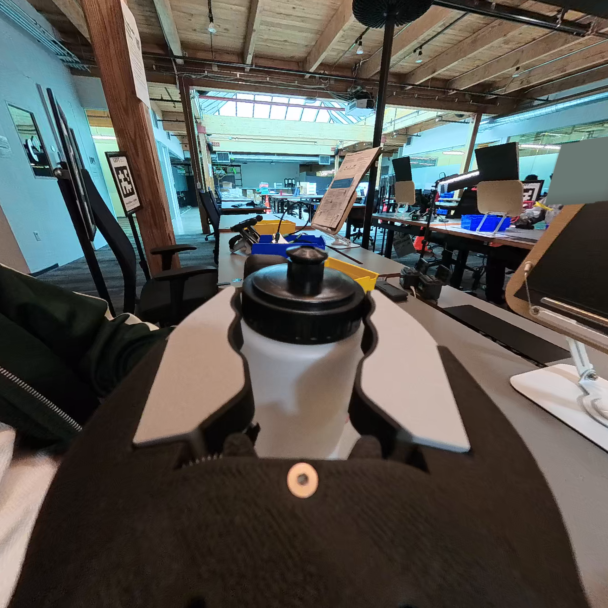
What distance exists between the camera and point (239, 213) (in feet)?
12.846

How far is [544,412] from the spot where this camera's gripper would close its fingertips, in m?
0.460

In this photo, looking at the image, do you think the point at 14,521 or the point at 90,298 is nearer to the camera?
the point at 14,521

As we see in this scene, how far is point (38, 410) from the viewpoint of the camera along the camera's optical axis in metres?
0.272

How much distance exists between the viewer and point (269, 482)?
0.050 m

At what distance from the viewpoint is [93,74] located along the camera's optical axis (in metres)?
4.514

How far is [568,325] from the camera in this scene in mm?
334

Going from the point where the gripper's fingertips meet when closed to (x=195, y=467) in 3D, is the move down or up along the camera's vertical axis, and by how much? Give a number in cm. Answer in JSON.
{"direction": "down", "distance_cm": 4.1}

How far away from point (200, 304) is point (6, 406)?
0.925 metres

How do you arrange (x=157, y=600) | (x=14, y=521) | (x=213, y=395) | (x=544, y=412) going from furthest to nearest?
(x=544, y=412) > (x=14, y=521) > (x=213, y=395) > (x=157, y=600)

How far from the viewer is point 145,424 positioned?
6.4 cm

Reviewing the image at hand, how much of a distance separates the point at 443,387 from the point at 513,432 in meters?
0.018

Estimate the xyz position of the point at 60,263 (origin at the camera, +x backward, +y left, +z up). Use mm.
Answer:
(-3665, 3501, 576)

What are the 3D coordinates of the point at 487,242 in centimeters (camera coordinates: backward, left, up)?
(-179.6, -129.2, 43.4)

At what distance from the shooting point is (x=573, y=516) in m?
0.259

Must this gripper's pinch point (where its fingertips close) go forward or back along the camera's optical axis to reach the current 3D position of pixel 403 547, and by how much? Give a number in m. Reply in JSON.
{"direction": "back", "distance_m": 0.103}

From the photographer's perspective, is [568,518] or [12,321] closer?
[568,518]

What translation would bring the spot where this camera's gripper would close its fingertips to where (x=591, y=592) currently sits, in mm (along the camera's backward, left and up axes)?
(-64, -236, -245)

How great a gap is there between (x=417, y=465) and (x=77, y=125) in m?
6.815

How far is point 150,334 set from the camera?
39.2 cm

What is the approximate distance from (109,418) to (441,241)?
299.7cm

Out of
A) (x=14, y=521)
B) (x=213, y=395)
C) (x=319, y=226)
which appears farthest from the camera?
(x=319, y=226)

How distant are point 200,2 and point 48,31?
2324mm

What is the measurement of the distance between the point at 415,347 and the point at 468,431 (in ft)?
0.102

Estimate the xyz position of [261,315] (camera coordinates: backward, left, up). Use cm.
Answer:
(-11.7, 2.0, -0.5)

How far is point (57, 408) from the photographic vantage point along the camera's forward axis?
0.941 ft

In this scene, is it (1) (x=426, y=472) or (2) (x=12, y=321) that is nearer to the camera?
(1) (x=426, y=472)
